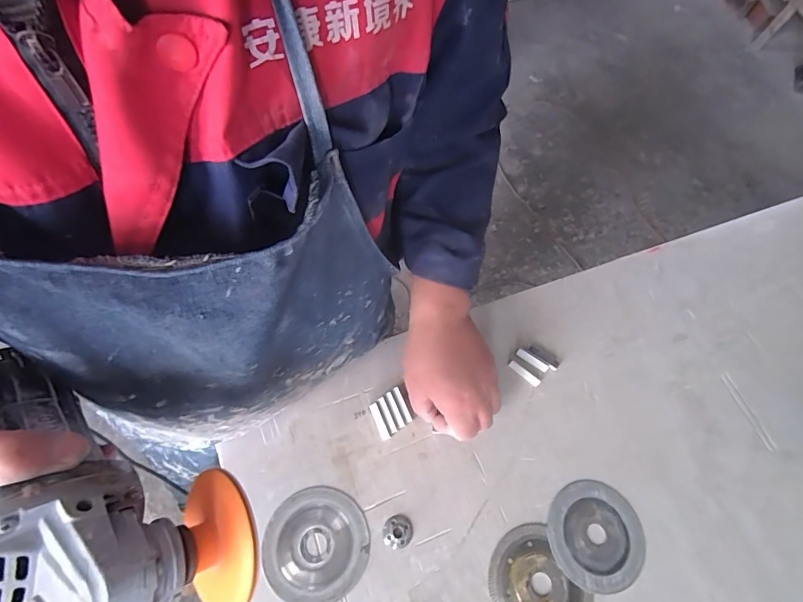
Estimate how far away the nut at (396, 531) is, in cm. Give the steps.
Opposite edges: (398, 513), (398, 549)
Real span ≈ 3.4 cm
Span in pixels = 549 − 513 = 36 px
Focal length ≈ 430 px
Distance from the camera = focal length × real span / span in pixels = 430 × 3.4 / 36 = 40.6 cm
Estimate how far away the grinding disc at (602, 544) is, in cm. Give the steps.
Opposite edges: (595, 480), (595, 594)
Real span ≈ 11.3 cm
Span in pixels = 594 − 480 = 114 px
Distance from the camera = focal length × real span / span in pixels = 430 × 11.3 / 114 = 42.6 cm
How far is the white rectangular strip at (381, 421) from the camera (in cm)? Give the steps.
Opposite edges: (371, 404), (387, 440)
Real span ≈ 4.2 cm
Span in pixels = √((387 − 371)² + (440 − 404)²) = 39 px
Distance from the camera = focal length × real span / span in pixels = 430 × 4.2 / 39 = 46.3 cm
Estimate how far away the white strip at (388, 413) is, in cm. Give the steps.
Opposite edges: (384, 394), (392, 434)
Real span ≈ 4.3 cm
Span in pixels = √((392 − 384)² + (434 − 394)²) = 41 px
Distance from the camera = focal length × real span / span in pixels = 430 × 4.3 / 41 = 45.1 cm
